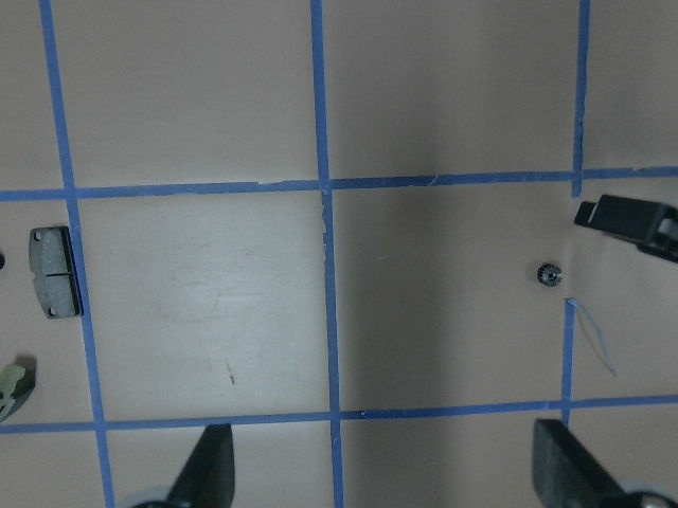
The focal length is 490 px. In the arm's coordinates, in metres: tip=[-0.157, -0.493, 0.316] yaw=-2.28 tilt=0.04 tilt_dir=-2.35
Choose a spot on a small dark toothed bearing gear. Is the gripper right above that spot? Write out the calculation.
Small dark toothed bearing gear: pixel (549, 274)
Spot straight below the gripper: (344, 276)
Error right in the image ≈ 0.201 m
Error up in the image ≈ -0.003 m
Image right, in the arm's axes = (cos(yaw), sin(yaw)) = (cos(-2.28), sin(-2.28)) = (-0.651, -0.759)
Image up, in the arm's axes = (-sin(yaw), cos(yaw)) = (0.759, -0.651)
Move = error right × image right + error up × image up = 0.201 × (-0.651, -0.759) + (-0.003) × (0.759, -0.651) = (-0.133, -0.151) m
Target = tip + move = (-0.157, -0.493) + (-0.133, -0.151) = (-0.290, -0.644) m
Length of the move = √((-0.133)² + (-0.151)²) = 0.201 m
Lined up (within 0.02 m)? 0.201 ≥ 0.02, so no
